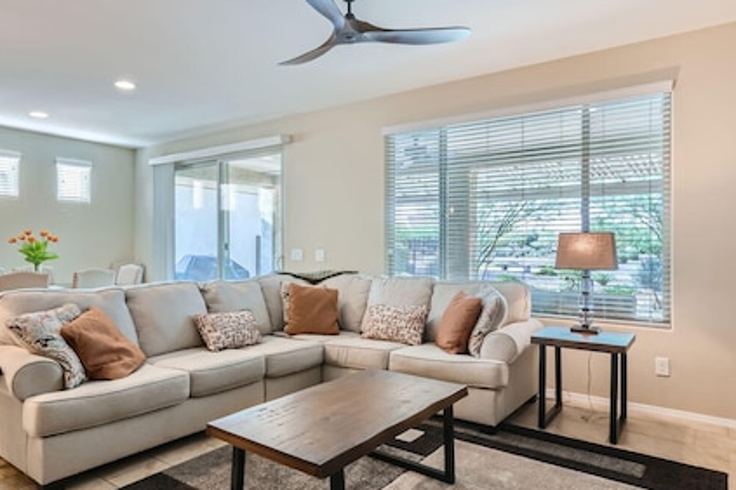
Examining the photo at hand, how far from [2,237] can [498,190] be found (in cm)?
565

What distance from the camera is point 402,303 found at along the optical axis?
13.3 feet

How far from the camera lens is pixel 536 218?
13.5 feet

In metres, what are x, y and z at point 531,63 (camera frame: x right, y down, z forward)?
(1.29, -1.44, 4.09)

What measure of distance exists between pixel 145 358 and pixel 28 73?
2.76 metres

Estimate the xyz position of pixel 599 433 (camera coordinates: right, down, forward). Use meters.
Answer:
(1.46, 1.19, 3.26)

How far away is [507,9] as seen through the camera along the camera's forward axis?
3.10 metres

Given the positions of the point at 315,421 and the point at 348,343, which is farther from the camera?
the point at 348,343

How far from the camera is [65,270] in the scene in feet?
21.3

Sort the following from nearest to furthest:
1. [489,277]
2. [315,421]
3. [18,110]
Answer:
[315,421]
[489,277]
[18,110]

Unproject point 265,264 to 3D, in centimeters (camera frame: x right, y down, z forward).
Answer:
(-123, 24, 601)

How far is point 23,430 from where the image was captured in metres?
2.44

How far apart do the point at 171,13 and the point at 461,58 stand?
2.10 m

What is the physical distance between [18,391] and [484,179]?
356 cm

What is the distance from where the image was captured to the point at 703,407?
3459 millimetres

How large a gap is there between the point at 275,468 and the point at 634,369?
2.62 metres

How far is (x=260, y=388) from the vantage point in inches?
134

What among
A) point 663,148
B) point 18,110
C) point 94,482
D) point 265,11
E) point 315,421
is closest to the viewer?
point 315,421

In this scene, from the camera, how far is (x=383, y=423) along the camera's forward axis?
6.87 ft

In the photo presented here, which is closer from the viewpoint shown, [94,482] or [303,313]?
[94,482]

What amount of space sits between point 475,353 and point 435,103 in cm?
237

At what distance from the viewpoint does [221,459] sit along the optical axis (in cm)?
276

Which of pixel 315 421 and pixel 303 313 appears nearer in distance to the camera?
pixel 315 421
